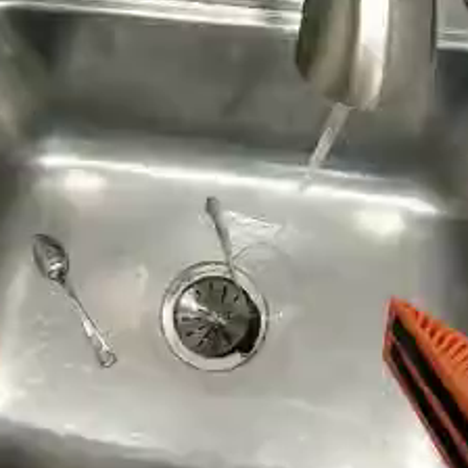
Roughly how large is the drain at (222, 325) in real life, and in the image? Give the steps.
Actual size ≈ 11.1 cm
Opposite edges: (176, 279), (251, 354)
Size in the image = √((251 − 176)² + (354 − 279)²) = 106 px
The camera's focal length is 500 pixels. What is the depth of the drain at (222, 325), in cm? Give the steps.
Distance = focal length × actual size / size in the image = 500 × 11.1 / 106 = 52.4 cm
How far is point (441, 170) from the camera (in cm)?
50.7
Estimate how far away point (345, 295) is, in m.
0.53
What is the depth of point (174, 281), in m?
0.55
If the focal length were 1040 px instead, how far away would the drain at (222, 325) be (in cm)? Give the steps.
Distance = focal length × actual size / size in the image = 1040 × 11.1 / 106 = 108.9 cm
